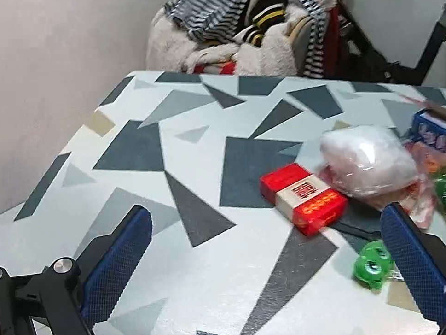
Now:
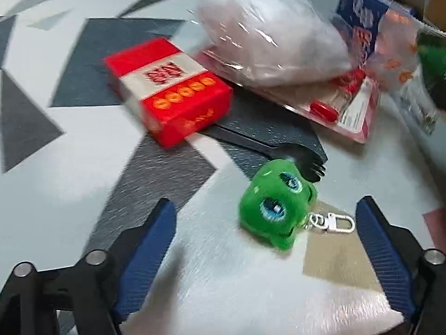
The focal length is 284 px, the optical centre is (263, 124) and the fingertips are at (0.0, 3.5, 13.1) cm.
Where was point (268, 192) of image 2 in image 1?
[369, 258]
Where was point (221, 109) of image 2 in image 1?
[340, 212]
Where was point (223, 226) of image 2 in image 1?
[342, 279]
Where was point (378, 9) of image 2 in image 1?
[438, 132]
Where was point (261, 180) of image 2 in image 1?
[365, 252]
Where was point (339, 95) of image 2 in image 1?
[410, 197]
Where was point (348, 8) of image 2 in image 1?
[417, 131]
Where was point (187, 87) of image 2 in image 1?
[320, 199]
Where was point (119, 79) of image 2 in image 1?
[276, 194]
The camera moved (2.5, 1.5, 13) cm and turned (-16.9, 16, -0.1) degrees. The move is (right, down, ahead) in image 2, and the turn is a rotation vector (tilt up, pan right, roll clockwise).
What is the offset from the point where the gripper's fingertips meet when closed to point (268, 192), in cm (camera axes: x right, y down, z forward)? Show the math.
Same point in image 1: (369, 258)
Lens distortion: too large to triangulate
Depth: about 14.2 cm
Right of the camera = (x - centre x) * depth / focal length = (268 - 263) * 14.2 / 284 = 0.2 cm
Down from the camera = (y - centre y) * depth / focal length = (192 - 124) * 14.2 / 284 = 3.4 cm
Offset = (right, down, depth) - fingertips = (0.2, 3.4, 14.2) - (0.0, 3.5, 13.1) = (0.2, -0.1, 1.1) cm
Is that point where the fingertips would close? maybe
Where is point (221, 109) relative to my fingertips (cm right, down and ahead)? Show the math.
Same point in image 1: (340, 212)
Lens distortion: too large to triangulate
Depth: about 19.2 cm
Right of the camera = (x - centre x) * depth / focal length = (221 - 263) * 19.2 / 284 = -2.8 cm
Down from the camera = (y - centre y) * depth / focal length = (109 - 124) * 19.2 / 284 = -1.0 cm
Offset = (right, down, depth) - fingertips = (-2.8, -1.0, 19.2) - (0.0, 3.5, 13.1) = (-2.8, -4.5, 6.1) cm
Is that point where the fingertips would close? no
